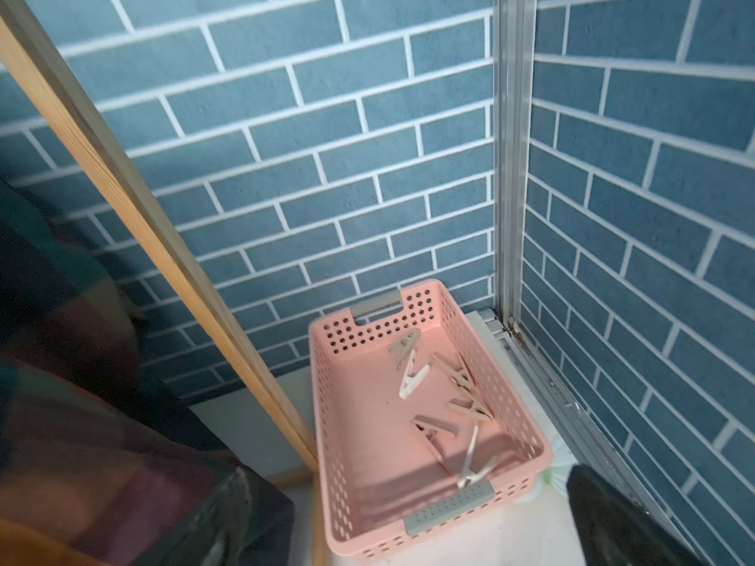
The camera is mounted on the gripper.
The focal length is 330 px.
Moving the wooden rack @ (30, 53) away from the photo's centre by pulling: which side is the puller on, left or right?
Left.

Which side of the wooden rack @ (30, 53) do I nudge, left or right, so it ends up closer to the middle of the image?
Left.

